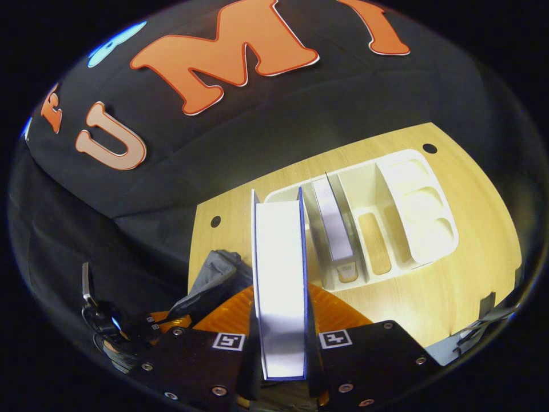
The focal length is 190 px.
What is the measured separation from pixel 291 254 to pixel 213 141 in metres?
0.49

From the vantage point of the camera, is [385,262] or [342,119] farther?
[342,119]

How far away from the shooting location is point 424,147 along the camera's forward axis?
0.43m

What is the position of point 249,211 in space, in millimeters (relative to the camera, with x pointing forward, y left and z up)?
(645, 91, -22)

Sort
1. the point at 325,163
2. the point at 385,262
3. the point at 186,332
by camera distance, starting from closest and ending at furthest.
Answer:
the point at 186,332 → the point at 385,262 → the point at 325,163

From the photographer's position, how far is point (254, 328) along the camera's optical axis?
0.08 meters

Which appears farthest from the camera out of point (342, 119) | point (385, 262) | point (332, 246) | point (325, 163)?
point (325, 163)

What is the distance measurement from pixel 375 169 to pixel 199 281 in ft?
2.03

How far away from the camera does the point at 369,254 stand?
0.37 metres

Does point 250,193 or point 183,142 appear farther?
point 250,193

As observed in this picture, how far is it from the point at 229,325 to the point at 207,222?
2.292ft

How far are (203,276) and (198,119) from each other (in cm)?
53.3

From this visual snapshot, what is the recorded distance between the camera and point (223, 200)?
748mm

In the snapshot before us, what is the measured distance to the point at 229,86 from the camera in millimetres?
324

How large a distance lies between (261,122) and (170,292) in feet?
3.36

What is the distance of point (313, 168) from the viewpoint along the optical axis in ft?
2.02

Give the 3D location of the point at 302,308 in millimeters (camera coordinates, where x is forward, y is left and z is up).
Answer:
(97, -17, -72)

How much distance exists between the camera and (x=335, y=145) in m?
0.57

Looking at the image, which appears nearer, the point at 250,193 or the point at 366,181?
the point at 366,181

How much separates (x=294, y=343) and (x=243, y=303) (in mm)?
48

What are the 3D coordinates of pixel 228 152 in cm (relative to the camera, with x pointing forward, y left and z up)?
(54.6, 14.6, 19.3)

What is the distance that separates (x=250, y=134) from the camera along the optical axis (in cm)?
48.7

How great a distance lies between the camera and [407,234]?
0.778ft
